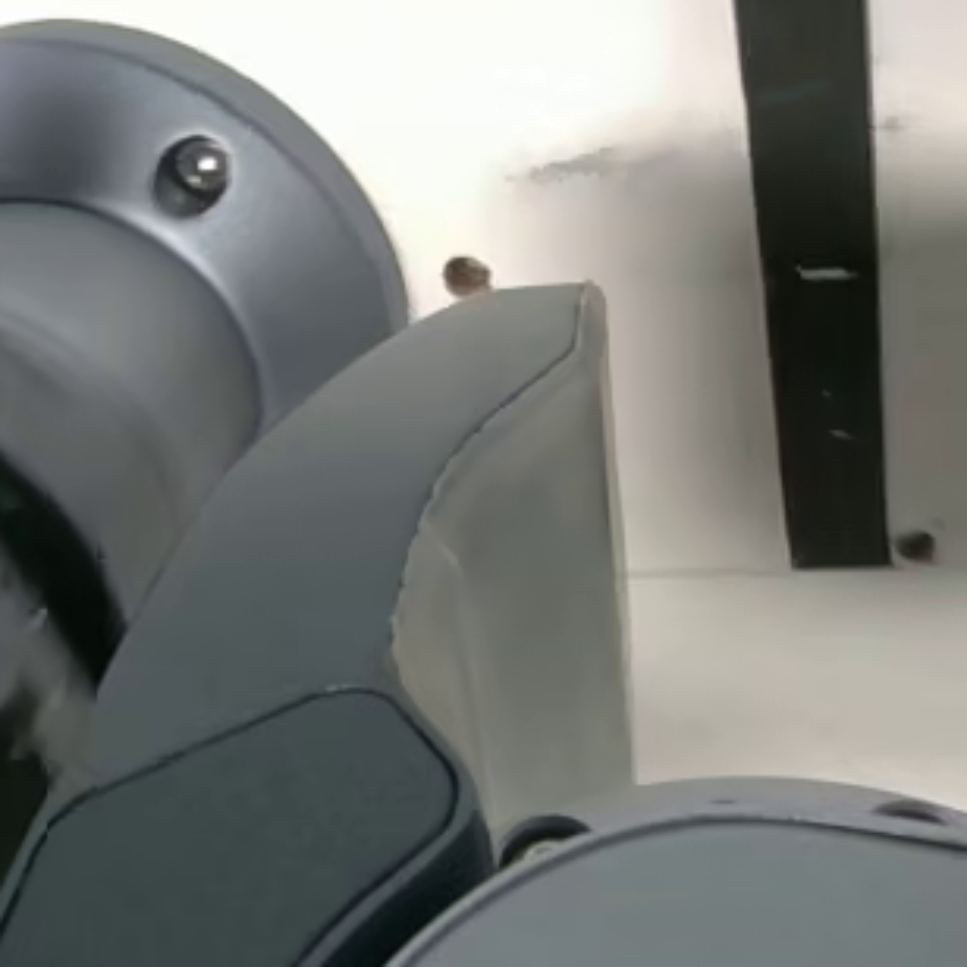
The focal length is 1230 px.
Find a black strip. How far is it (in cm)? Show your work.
Position in the image: (805, 158)
Edges: (751, 162), (873, 156)
Span in pixels = sqrt((873 - 751)**2 + (162 - 156)**2) = 122 px
Real span ~ 2.0 cm
Distance = focal length * real span / span in pixels = 1230 * 2.0 / 122 = 20.2 cm
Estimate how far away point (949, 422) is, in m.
0.23
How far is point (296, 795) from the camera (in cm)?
6.9
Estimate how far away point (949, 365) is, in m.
0.22
